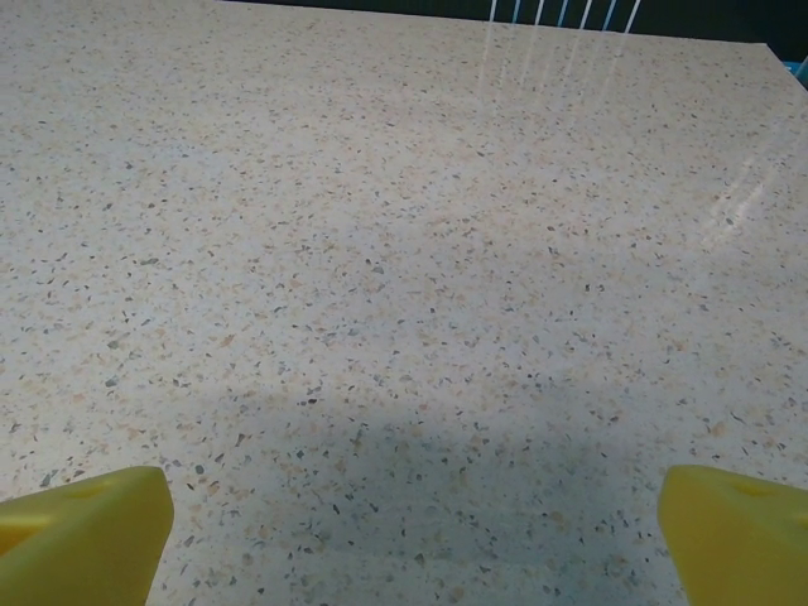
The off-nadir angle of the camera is 39 degrees.
